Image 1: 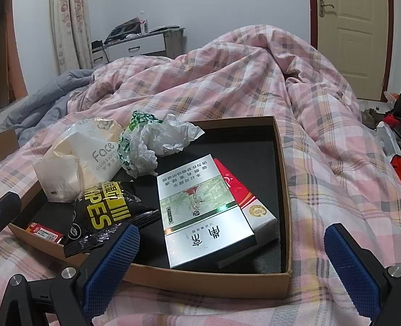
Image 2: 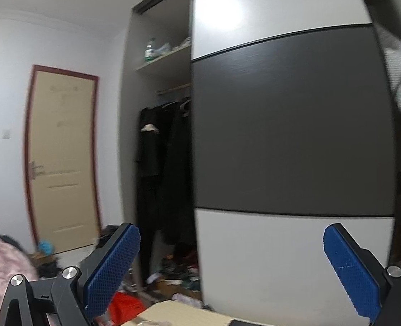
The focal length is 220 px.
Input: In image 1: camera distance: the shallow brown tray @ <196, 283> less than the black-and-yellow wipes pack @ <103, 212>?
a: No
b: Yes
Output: b
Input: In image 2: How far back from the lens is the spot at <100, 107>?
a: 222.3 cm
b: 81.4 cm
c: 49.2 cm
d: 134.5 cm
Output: a
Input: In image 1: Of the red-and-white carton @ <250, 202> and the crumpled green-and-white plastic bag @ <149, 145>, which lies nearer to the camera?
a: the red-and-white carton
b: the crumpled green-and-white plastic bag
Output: a
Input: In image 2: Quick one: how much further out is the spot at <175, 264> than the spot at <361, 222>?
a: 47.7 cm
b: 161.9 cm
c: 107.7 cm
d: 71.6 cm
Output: d
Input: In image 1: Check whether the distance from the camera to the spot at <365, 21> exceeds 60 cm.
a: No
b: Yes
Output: b
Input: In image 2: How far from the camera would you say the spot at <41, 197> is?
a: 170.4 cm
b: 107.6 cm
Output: a
